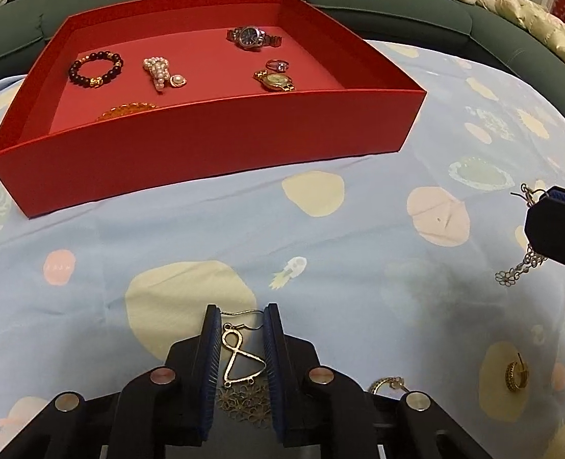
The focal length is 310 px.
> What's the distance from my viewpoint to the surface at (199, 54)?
10.0 inches or so.
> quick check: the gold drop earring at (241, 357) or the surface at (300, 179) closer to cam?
It's the gold drop earring at (241, 357).
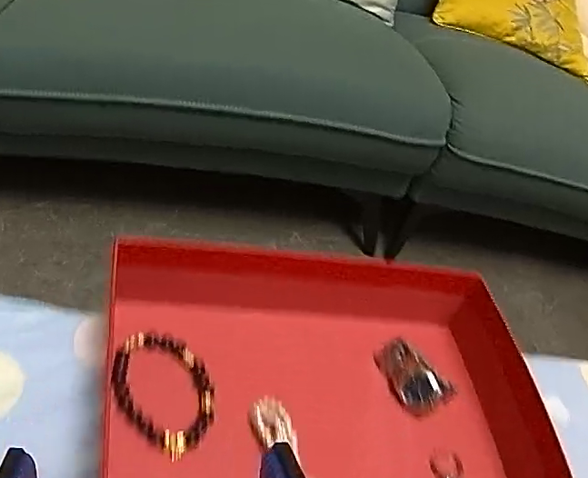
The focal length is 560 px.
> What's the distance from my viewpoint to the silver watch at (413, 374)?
12.8 inches or so.
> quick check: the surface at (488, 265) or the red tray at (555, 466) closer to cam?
It's the red tray at (555, 466).
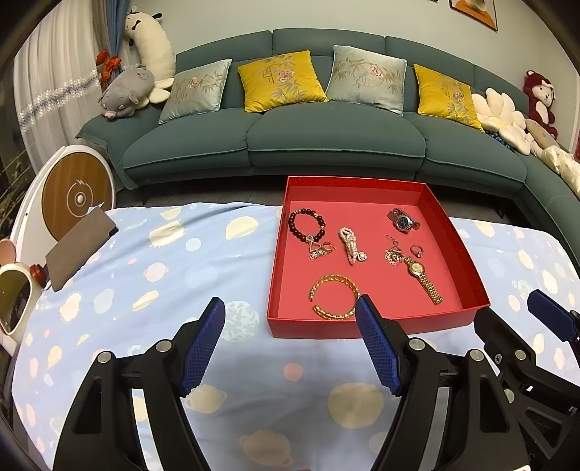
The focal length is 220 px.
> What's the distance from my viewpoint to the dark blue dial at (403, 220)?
12.2 inches or so.
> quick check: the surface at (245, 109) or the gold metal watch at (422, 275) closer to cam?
It's the gold metal watch at (422, 275).
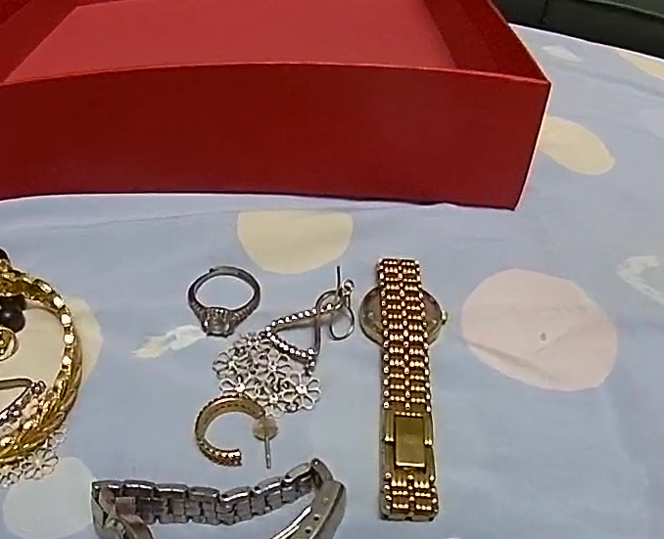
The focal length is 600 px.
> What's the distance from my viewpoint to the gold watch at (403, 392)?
5.7 inches or so.
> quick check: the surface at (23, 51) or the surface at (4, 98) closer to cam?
It's the surface at (4, 98).
